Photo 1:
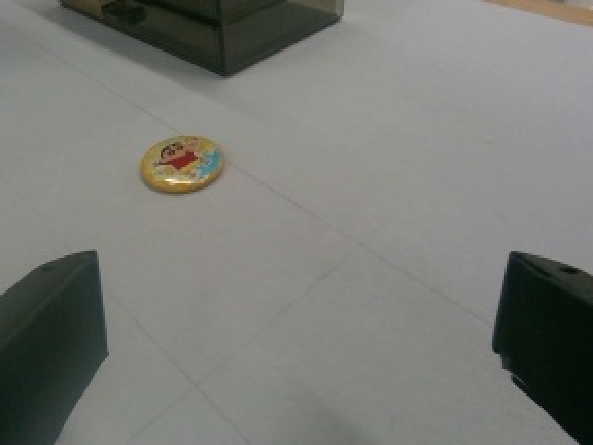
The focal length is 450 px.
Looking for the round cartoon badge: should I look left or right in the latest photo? Left.
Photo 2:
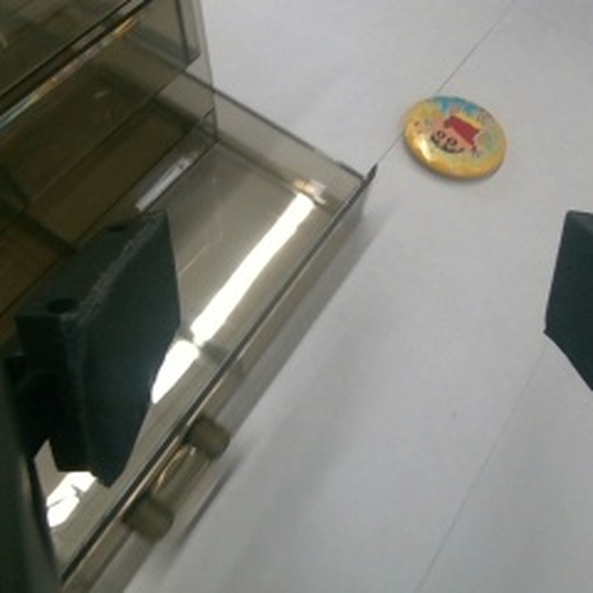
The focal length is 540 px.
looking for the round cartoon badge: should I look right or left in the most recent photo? Right.
